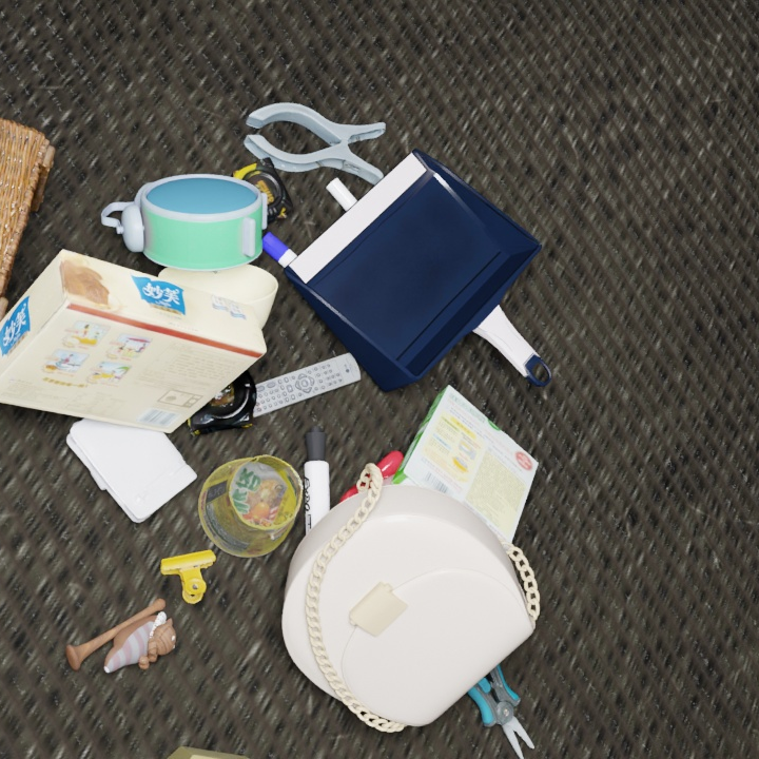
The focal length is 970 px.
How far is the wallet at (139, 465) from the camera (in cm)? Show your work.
Endpoints: (75, 422), (152, 515)
Real size ≈ 11.8 cm
Size in the image = √((152 − 75)² + (515 − 422)²) = 121 px
Distance from the camera = focal length × real size / size in the image = 970 × 11.8 / 121 = 94.6 cm
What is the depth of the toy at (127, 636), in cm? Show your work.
Endpoints: (73, 670), (170, 619)
Real size ≈ 10.1 cm
Size in the image = √((170 − 73)² + (670 − 619)²) = 110 px
Distance from the camera = focal length × real size / size in the image = 970 × 10.1 / 110 = 89.1 cm
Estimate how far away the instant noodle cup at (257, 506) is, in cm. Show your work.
Endpoints: (198, 505), (301, 505)
Real size ≈ 9.8 cm
Size in the image = 301 − 198 = 103 px
Distance from the camera = focal length × real size / size in the image = 970 × 9.8 / 103 = 92.3 cm
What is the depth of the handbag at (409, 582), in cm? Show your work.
Endpoints: (316, 523), (495, 667)
Real size ≈ 21.4 cm
Size in the image = √((495 − 316)² + (667 − 523)²) = 230 px
Distance from the camera = focal length × real size / size in the image = 970 × 21.4 / 230 = 90.3 cm
